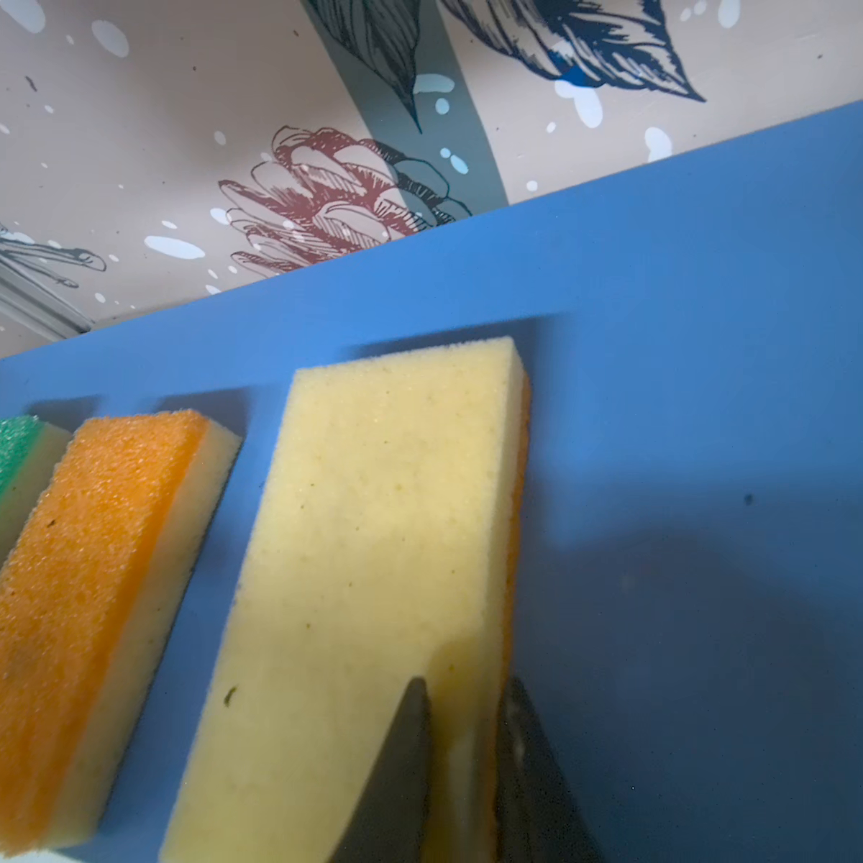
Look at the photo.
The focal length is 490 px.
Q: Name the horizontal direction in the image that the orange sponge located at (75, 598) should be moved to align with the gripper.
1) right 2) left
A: 1)
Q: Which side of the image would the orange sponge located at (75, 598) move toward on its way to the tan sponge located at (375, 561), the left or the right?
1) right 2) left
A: 1)
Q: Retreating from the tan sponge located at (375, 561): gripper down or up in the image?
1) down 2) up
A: 1)
